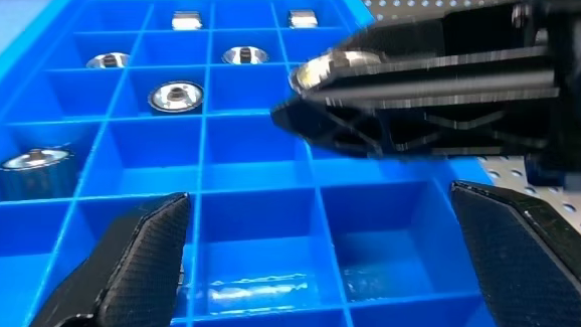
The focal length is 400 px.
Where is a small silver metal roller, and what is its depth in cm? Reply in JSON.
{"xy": [174, 98], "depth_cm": 23.4}
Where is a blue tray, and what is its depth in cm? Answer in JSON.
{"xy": [364, 310], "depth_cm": 13.7}
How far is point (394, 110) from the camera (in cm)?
9.9
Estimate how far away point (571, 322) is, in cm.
6.0
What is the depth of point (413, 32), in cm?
13.0
